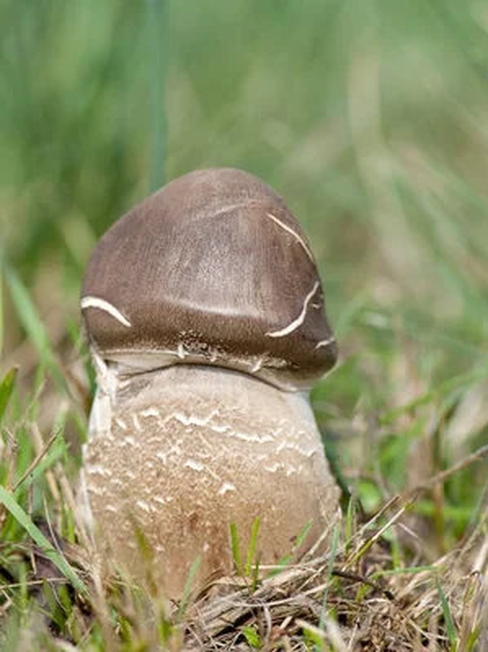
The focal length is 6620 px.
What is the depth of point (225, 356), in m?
1.097
